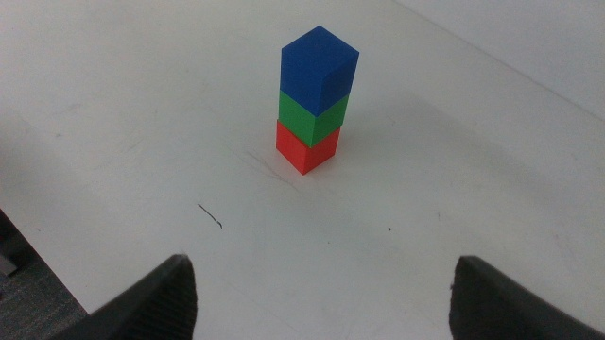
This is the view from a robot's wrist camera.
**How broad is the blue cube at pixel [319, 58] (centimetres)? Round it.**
7

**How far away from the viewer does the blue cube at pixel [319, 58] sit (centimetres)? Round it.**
37

